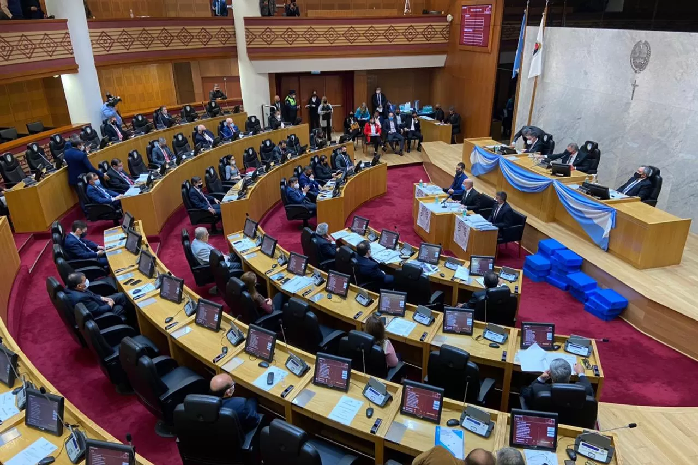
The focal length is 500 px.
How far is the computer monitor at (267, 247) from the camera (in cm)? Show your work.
Endpoints: (270, 235), (265, 255)
True span ≈ 30.2 cm
Span in pixels = √((270 - 265)² + (255 - 235)²) = 21 px
Distance from the camera = focal length · true span / span in pixels = 500 · 30.2 / 21 = 719.0 cm
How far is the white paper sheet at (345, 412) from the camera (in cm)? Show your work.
Endpoints: (353, 398), (337, 422)
True span ≈ 25.2 cm
Span in pixels = √((353 - 337)² + (422 - 398)²) = 29 px
Distance from the camera = focal length · true span / span in pixels = 500 · 25.2 / 29 = 434.5 cm
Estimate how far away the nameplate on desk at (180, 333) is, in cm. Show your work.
Endpoints: (172, 337), (191, 327)
True span ≈ 23.3 cm
Span in pixels = √((191 - 172)² + (337 - 327)²) = 21 px
Distance from the camera = focal length · true span / span in pixels = 500 · 23.3 / 21 = 554.8 cm
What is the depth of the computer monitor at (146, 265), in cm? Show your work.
Endpoints: (147, 250), (146, 276)
True span ≈ 34.6 cm
Span in pixels = √((147 - 146)² + (276 - 250)²) = 26 px
Distance from the camera = focal length · true span / span in pixels = 500 · 34.6 / 26 = 665.4 cm
